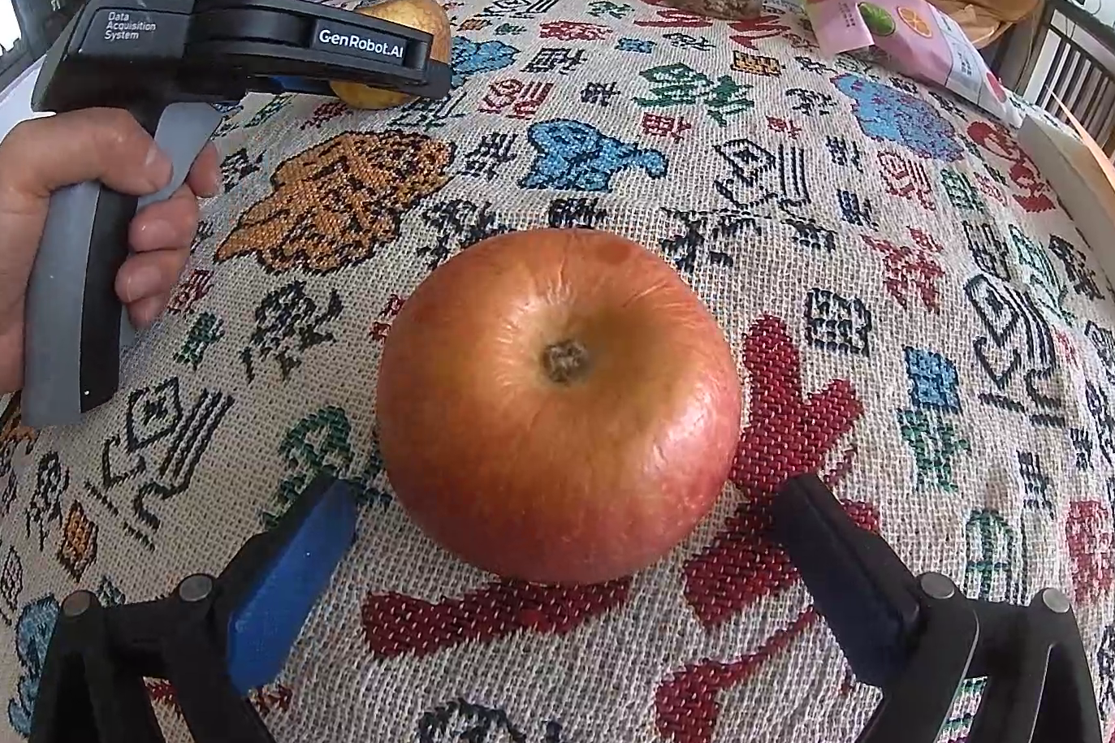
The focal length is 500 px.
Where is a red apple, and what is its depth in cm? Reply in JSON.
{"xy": [558, 402], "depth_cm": 7.0}
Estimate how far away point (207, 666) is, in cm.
4.4
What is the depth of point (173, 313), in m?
0.147
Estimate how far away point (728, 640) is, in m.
0.090
